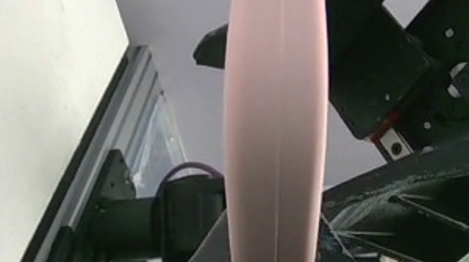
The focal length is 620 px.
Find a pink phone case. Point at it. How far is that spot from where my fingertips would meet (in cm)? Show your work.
Where the fingertips would meet: at (274, 217), depth ≈ 14.9 cm
Pink phone case: at (279, 39), depth ≈ 8.1 cm
Ahead = object depth − fingertip depth = 8.1 − 14.9 = -6.8 cm
Right of the fingertips ≈ 0.1 cm
Down from the fingertips ≈ -3.1 cm
Straight-line distance = √(ahead² + right² + down²) = √((-6.8)² + 0.1² + (-3.1)²) = 7.5 cm
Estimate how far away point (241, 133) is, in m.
0.080
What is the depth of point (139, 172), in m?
0.744
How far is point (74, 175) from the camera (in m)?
0.581
